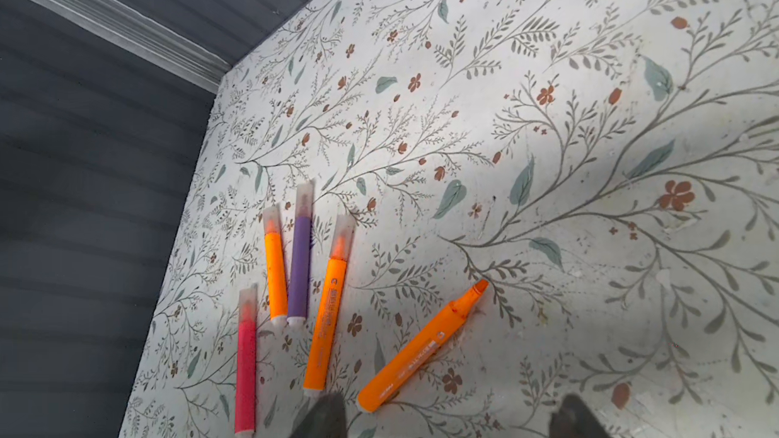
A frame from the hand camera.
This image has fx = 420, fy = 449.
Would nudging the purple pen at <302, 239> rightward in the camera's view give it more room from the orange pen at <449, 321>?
no
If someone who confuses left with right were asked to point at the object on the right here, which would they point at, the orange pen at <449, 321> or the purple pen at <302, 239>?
the purple pen
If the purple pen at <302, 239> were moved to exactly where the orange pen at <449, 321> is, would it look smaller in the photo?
no
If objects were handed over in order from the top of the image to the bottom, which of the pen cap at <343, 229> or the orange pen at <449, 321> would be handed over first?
the pen cap
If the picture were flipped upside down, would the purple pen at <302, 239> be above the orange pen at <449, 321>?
no
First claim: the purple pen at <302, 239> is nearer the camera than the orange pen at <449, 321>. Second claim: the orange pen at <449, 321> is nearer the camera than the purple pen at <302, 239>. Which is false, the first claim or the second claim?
the first claim
